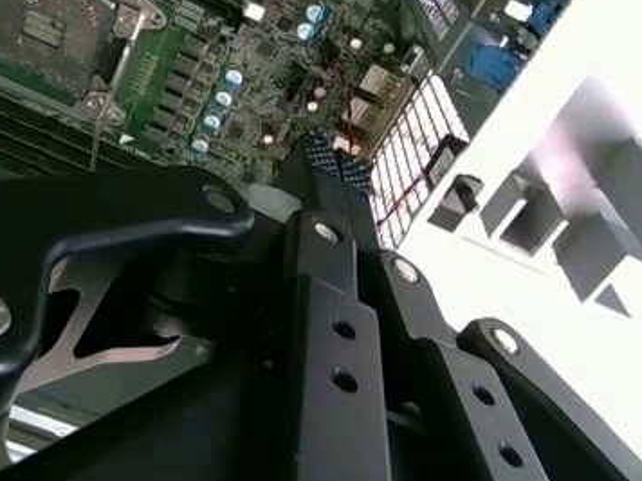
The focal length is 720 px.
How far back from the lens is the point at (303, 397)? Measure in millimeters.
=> 77 millimeters.
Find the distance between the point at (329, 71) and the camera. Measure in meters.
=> 0.344 meters.
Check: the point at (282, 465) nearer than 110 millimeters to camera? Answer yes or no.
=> Yes.
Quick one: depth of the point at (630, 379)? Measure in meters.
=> 0.494 meters.
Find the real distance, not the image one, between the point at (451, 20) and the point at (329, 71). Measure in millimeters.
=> 106 millimeters.
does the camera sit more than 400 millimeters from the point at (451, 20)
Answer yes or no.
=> No.
